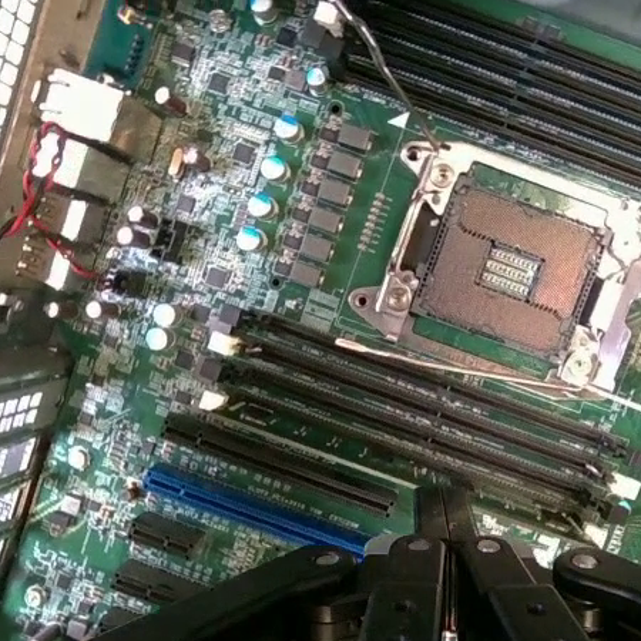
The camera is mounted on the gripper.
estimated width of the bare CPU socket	0.058 meters
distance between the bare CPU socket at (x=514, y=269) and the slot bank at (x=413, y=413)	0.064 meters
